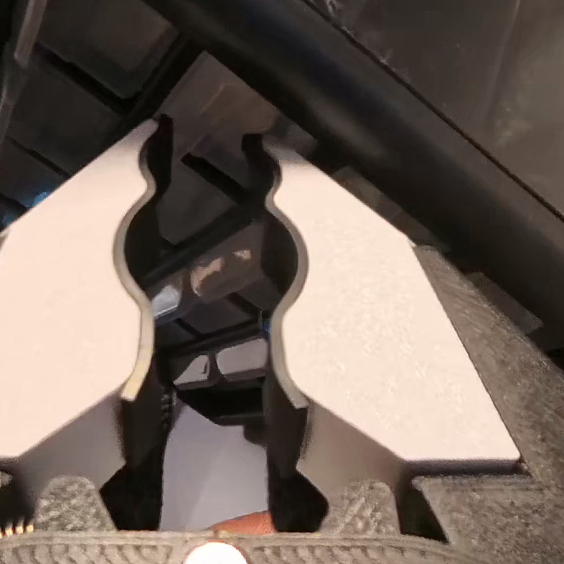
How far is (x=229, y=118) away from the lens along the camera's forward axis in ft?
0.479

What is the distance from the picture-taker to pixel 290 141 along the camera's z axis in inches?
5.46

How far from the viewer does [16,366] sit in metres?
0.073

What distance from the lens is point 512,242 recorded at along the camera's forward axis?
13.1cm

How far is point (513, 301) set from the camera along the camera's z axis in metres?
0.149

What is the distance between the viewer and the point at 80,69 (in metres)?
0.150
